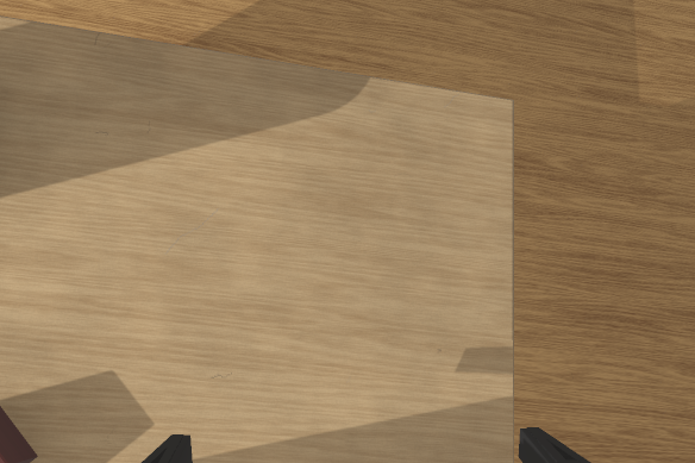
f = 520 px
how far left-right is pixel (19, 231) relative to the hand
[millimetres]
Left: 151 millimetres
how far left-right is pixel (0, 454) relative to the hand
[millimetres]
Left: 131 millimetres
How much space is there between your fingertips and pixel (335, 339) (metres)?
~0.093 metres
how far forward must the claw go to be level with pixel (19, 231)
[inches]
~3.6 inches
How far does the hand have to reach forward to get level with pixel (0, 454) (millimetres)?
~28 millimetres
